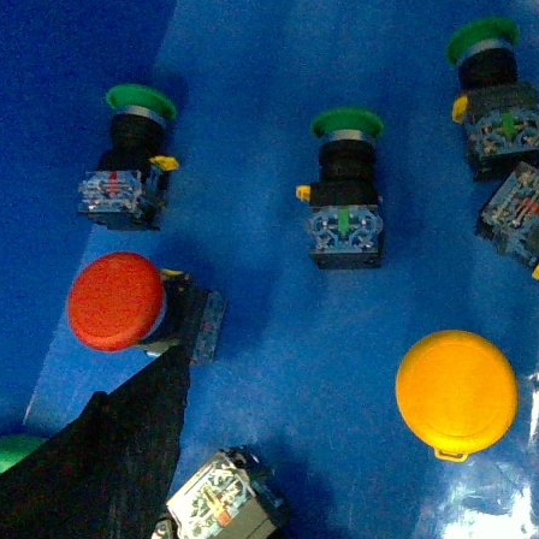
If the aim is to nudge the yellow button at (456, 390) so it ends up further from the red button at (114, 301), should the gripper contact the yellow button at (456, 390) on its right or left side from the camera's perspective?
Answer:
Left.
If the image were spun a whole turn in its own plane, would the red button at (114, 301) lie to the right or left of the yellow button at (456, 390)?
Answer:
Left.
